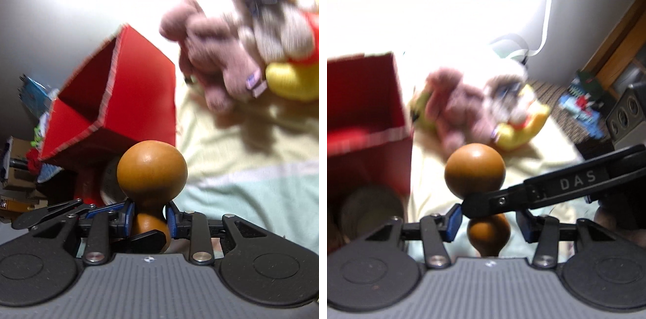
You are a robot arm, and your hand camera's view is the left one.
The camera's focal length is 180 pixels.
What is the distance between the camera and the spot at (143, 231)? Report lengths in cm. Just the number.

11.0

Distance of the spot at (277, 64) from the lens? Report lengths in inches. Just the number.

5.3

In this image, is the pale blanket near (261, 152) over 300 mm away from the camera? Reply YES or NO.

NO

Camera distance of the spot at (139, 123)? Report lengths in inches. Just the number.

8.6

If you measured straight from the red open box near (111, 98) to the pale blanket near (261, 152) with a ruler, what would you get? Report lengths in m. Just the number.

0.180

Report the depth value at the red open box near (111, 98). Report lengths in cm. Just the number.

18.9

